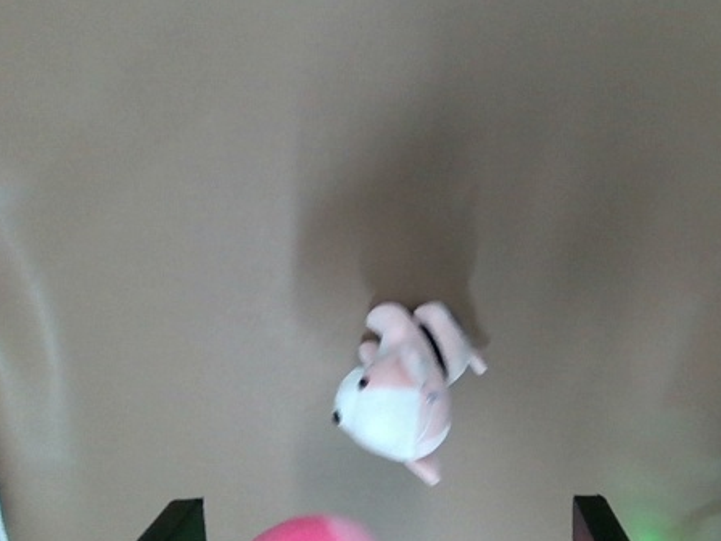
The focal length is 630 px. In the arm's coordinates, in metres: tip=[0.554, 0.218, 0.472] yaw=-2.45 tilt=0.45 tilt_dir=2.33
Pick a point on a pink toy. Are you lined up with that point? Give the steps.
Pink toy: at (391, 404)
Going straight down, the gripper lands at: (394, 64)
Offset right in the image: about -0.011 m
Offset up in the image: about -0.279 m
Image right, in the arm's axes = (cos(yaw), sin(yaw)) = (cos(-2.45), sin(-2.45)) = (-0.770, -0.638)
Image up, in the arm's axes = (-sin(yaw), cos(yaw)) = (0.638, -0.770)
Move = offset right * image right + offset up * image up = -0.011 * (-0.770, -0.638) + (-0.279) * (0.638, -0.770) = (-0.170, 0.222) m
Goal = tip + move = (0.554, 0.218) + (-0.170, 0.222) = (0.384, 0.440) m
Distance to move = sqrt((-0.170)^2 + 0.222^2) = 0.280 m
Lined up (within 0.02 m)? 0.280 >= 0.02, so no
